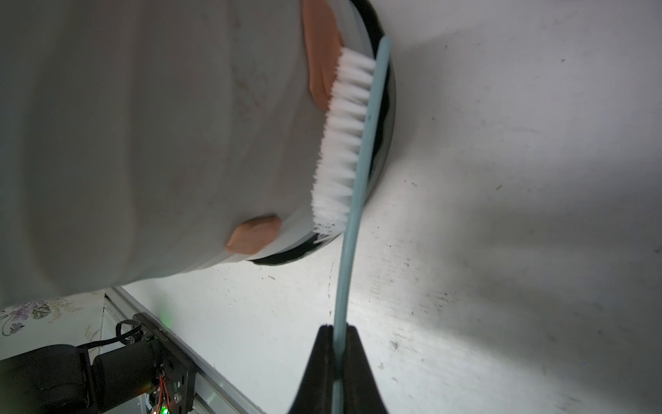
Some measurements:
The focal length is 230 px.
Operator: distance from camera to the white bristles seen at (343, 125) in cm? Digits only.
Robot: 8.6
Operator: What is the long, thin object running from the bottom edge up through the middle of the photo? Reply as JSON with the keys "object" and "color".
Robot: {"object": "brush", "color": "light blue with white bristles"}
Operator: How far away from the viewer does the dried mud seen at (323, 61) sit in cm? Digits only.
Robot: 8.2
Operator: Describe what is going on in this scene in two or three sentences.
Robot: A dark gripper holds a light-blue brush with its white bristles up against a large pale, rounded object that has brownish-orange patches on it. The pale object is over a whitish surface marked with small specks and smudges. Black equipment with wires shows in the lower left corner.
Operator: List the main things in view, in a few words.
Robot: Brush, pale rounded object with brownish patches, white surface, gripper tips, black equipment with wires
